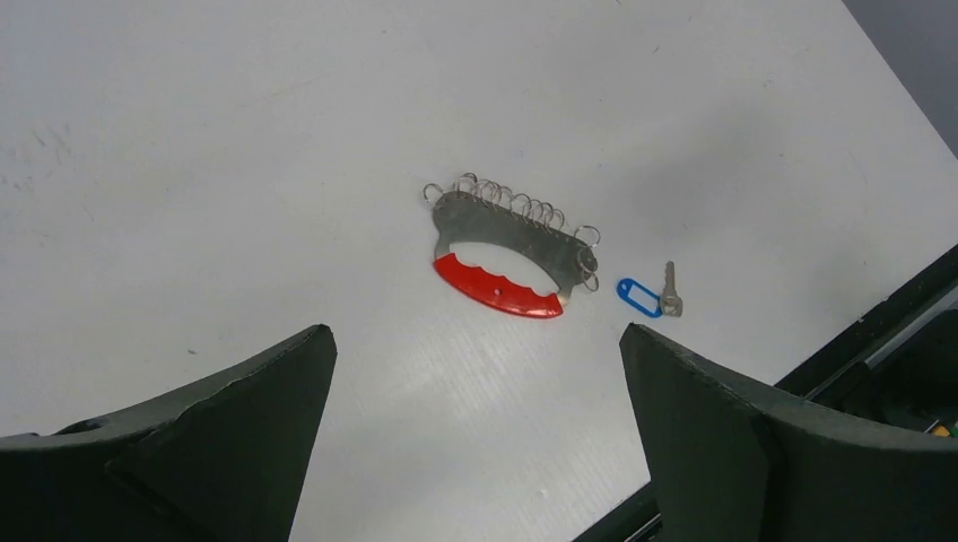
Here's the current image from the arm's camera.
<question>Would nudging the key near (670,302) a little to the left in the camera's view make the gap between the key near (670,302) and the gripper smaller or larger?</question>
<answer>Smaller.</answer>
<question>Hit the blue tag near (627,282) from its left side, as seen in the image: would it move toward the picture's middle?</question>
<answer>No.</answer>
